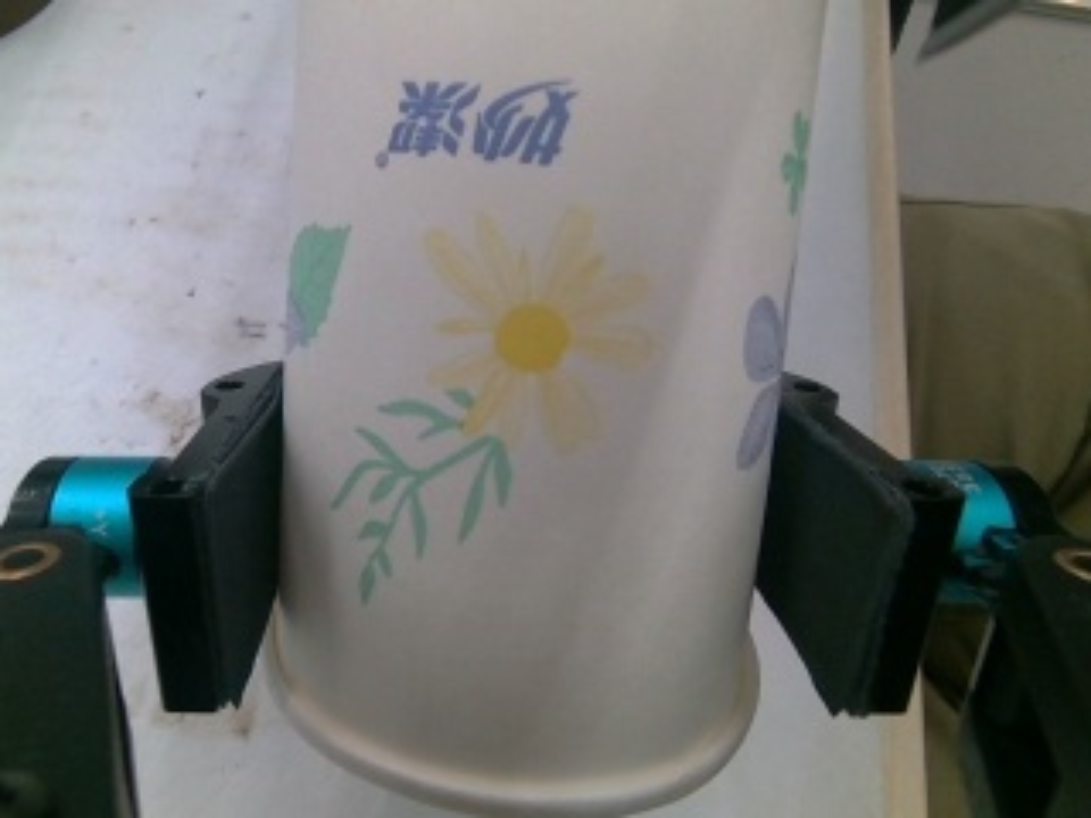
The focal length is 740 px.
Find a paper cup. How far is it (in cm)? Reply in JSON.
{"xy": [550, 144], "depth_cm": 6.9}
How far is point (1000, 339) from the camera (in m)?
0.282
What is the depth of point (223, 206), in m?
0.213
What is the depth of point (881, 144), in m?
0.212
